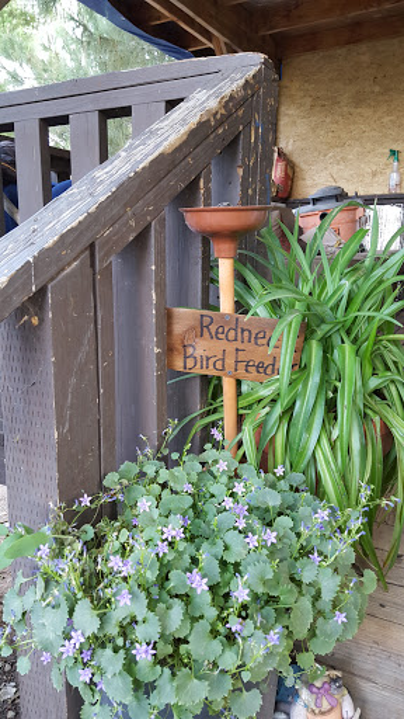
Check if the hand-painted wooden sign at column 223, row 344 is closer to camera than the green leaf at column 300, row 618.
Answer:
no
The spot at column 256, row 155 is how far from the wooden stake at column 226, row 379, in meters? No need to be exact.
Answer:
around 0.39 meters
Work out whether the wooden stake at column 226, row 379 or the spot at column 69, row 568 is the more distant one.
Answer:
the wooden stake at column 226, row 379
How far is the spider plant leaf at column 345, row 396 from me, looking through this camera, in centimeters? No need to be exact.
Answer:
around 122 centimeters
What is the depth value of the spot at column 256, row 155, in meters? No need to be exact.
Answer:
around 1.35 meters
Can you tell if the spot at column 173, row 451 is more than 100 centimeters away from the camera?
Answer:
yes
